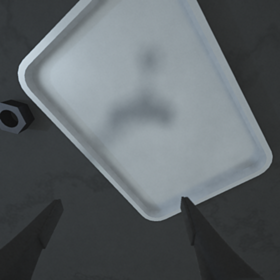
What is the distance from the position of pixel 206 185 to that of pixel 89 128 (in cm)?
16.7

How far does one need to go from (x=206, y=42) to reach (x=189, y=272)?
1.200 ft

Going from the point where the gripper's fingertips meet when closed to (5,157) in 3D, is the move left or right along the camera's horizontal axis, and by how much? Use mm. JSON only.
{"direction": "left", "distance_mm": 166}

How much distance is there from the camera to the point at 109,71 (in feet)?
0.59

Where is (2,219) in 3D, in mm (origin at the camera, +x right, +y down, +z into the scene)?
(-223, 128, 282)

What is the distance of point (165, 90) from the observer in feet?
0.60

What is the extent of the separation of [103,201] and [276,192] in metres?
0.24

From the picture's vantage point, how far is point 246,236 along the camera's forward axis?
27.1 centimetres

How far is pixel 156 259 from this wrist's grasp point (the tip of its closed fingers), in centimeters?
24.0

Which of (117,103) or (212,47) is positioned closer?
(212,47)

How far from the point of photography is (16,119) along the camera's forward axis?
0.688 ft

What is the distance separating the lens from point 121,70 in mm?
179

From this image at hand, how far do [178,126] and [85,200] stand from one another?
0.17 meters

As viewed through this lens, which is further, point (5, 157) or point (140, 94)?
point (5, 157)

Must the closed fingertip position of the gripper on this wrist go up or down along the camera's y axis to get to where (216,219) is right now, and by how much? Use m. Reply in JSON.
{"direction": "down", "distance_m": 0.070}

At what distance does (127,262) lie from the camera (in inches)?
12.30

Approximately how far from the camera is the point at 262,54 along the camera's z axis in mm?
169

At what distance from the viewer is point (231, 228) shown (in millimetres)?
266

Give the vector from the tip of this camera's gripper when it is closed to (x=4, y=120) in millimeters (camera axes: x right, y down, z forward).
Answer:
(-139, -69, 66)

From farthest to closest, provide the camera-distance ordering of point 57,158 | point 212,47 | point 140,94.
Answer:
1. point 57,158
2. point 140,94
3. point 212,47

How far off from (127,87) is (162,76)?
38 mm

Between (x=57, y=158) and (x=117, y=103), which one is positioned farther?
(x=57, y=158)

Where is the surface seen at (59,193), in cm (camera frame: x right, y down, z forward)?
(-11.8, 7.8, 25.4)

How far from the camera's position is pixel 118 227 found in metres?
0.28

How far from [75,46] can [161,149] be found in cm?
14.3

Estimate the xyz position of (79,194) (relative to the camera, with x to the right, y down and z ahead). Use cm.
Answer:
(-8.8, 8.0, 25.3)

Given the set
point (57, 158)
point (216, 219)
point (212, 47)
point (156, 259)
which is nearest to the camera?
point (212, 47)
